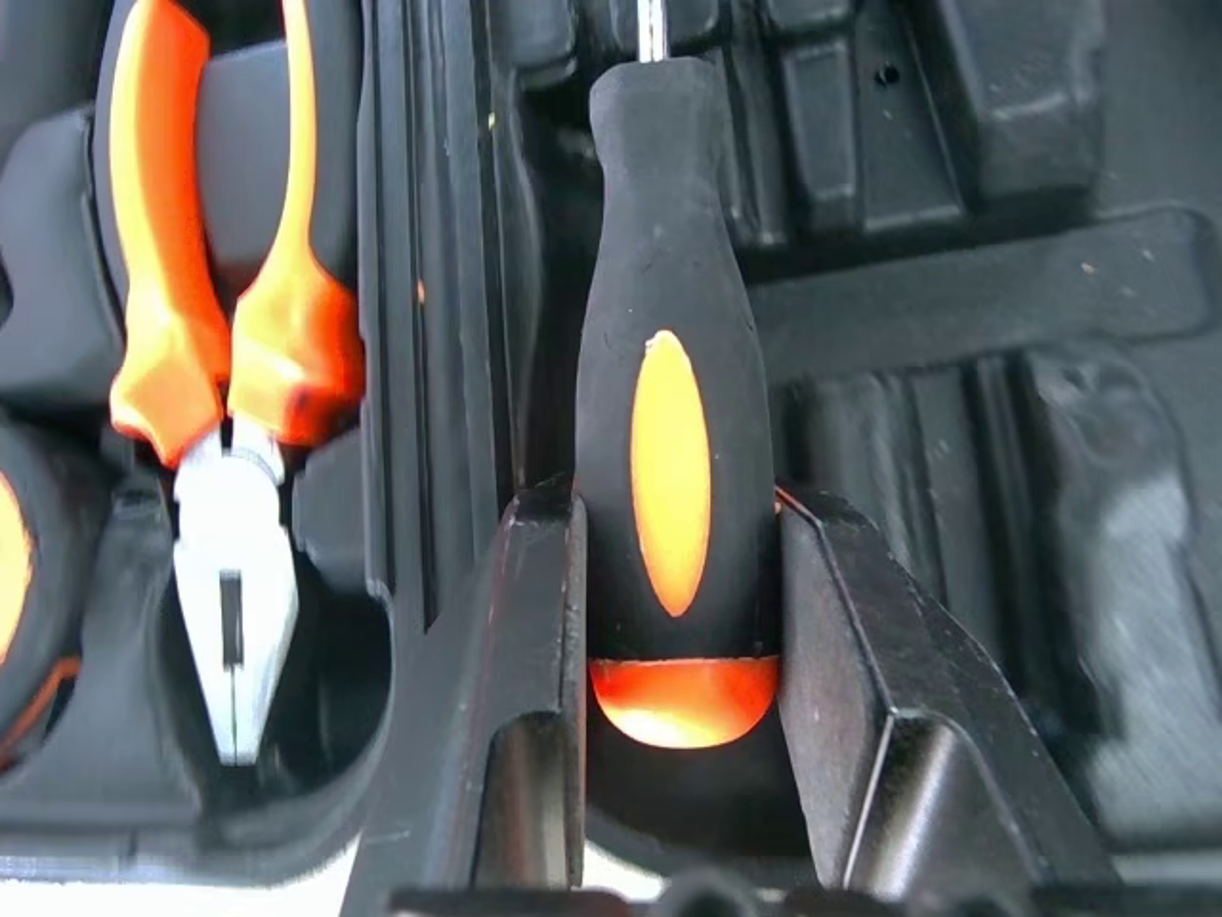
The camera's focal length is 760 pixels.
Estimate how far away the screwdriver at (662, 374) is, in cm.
8.3
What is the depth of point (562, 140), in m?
0.116
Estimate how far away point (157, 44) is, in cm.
13.3
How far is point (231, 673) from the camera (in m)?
0.112
